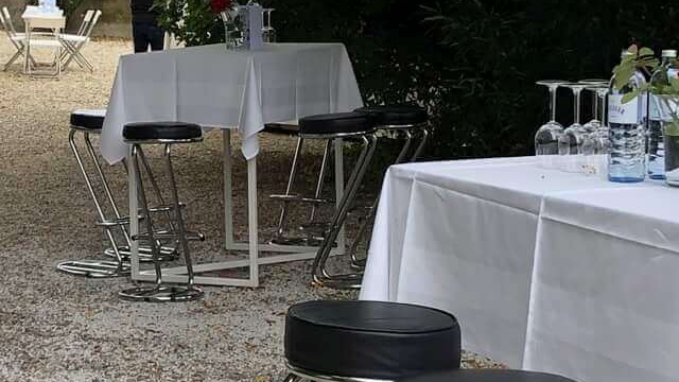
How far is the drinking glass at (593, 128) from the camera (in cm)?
431.6
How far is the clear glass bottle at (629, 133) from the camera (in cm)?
405.5
